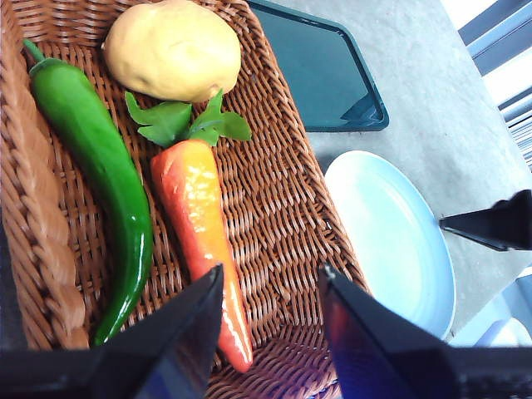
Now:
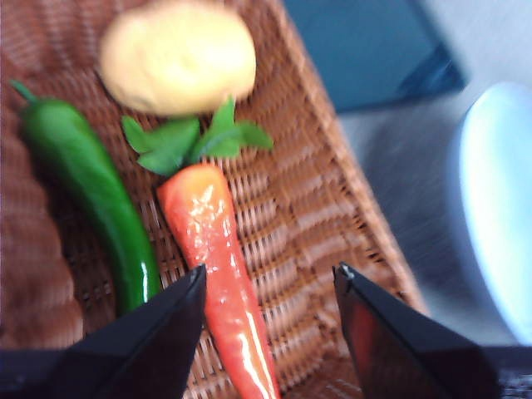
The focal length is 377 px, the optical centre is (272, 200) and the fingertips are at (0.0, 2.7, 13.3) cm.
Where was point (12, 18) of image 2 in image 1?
out of view
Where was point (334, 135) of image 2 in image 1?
[301, 134]
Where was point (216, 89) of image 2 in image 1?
[209, 81]
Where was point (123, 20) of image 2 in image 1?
[135, 6]
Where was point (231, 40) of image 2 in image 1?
[225, 39]
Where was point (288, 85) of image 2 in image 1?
[264, 89]
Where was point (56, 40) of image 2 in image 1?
[60, 17]
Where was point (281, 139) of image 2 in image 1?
[254, 135]
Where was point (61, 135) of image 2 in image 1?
[74, 92]
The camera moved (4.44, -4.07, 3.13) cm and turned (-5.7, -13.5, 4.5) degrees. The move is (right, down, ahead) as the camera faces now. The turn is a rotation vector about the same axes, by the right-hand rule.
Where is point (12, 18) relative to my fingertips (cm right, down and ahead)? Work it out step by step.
In image 1: out of view, so can't triangulate
Estimated depth: about 20.7 cm
Right of the camera = (x - centre x) * depth / focal length = (12 - 272) * 20.7 / 377 = -14.3 cm
Down from the camera = (y - centre y) * depth / focal length = (18 - 200) * 20.7 / 377 = -10.0 cm
From the fingertips = (right, down, depth) - fingertips = (-14.3, -10.0, 20.7) - (0.0, 2.7, 13.3) = (-14.3, -12.7, 7.4) cm
Is that point where the fingertips would close? no
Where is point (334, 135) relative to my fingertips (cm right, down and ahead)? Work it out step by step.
In image 1: (301, 134)
Lens distortion: small
Without the rotation = (301, 134) rotated by (5.7, 13.5, -4.5) degrees = (388, 84)
Shift in x = 388 - 334 = 54 px
Pixels from centre = 388 - 272 = 116 px
Depth = (focal length * move right - pixels from centre * move ahead) / shift = (377 * 4.44 - 116 * 3.13) / 54 = (1673.88 - 363.08) / 54 = 1310.8 / 54 = 24.3 cm
Right of the camera = (x - centre x) * depth / focal length = (334 - 272) * 24.3 / 377 = 4.0 cm
Down from the camera = (y - centre y) * depth / focal length = (135 - 200) * 24.3 / 377 = -4.2 cm
From the fingertips = (right, down, depth) - fingertips = (4.0, -4.2, 24.3) - (0.0, 2.7, 13.3) = (4.0, -6.9, 11.0) cm
Is that point where the fingertips would close? no
